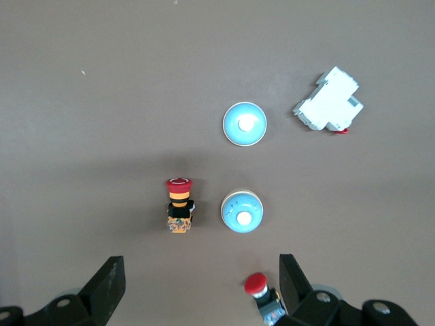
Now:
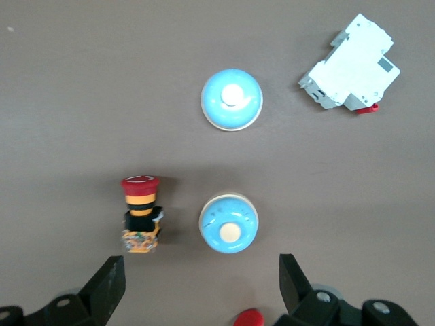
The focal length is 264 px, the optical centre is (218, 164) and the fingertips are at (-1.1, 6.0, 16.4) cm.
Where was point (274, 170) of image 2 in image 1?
[274, 173]
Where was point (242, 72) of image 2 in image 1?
[253, 105]
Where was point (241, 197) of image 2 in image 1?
[251, 193]
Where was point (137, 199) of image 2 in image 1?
[177, 195]
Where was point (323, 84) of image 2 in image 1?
[310, 115]
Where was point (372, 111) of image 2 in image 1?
[344, 133]
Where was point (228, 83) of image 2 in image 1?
[243, 114]
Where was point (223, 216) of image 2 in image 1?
[238, 207]
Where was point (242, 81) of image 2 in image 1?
[252, 113]
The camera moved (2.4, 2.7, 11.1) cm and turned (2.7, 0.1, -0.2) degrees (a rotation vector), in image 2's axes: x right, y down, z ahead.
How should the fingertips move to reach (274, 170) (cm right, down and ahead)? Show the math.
Same point in image 1: (274, 173)
Lens distortion: small
With the camera's turn undone = (274, 173) rotated by (-2.7, -0.1, 0.2) degrees = (274, 186)
Parallax in y = 186 - 170 = 16 px
Pixels from centre = 186 - 164 = 22 px
Depth = (focal length * move down - pixels from centre * move ahead) / parallax = (264 * 2.7 - 22 * 11.1) / 16 = (712.8 - 244.2) / 16 = 468.6 / 16 = 29.3 cm
Right of the camera = (x - centre x) * depth / focal length = (274 - 218) * 29.3 / 264 = 6.2 cm
Down from the camera = (y - centre y) * depth / focal length = (170 - 164) * 29.3 / 264 = 0.7 cm
Offset = (right, down, depth) - fingertips = (6.2, 0.7, 29.3) - (-1.1, 6.0, 16.4) = (7.3, -5.3, 12.9) cm
If I closed now, would that point be between the fingertips? no
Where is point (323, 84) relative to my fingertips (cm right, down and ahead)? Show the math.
Same point in image 1: (310, 115)
Lens distortion: small
With the camera's turn undone = (310, 115) rotated by (-2.7, -0.1, 0.2) degrees = (309, 128)
Parallax in y = 128 - 84 = 44 px
Pixels from centre = 128 - 164 = -36 px
Depth = (focal length * move down - pixels from centre * move ahead) / parallax = (264 * 2.7 - (-36) * 11.1) / 44 = (712.8 - (-399.6)) / 44 = 1112.4 / 44 = 25.3 cm
Right of the camera = (x - centre x) * depth / focal length = (323 - 218) * 25.3 / 264 = 10.1 cm
Down from the camera = (y - centre y) * depth / focal length = (84 - 164) * 25.3 / 264 = -7.7 cm
Offset = (right, down, depth) - fingertips = (10.1, -7.7, 25.3) - (-1.1, 6.0, 16.4) = (11.2, -13.7, 8.9) cm
If I closed now, would that point be between the fingertips? no
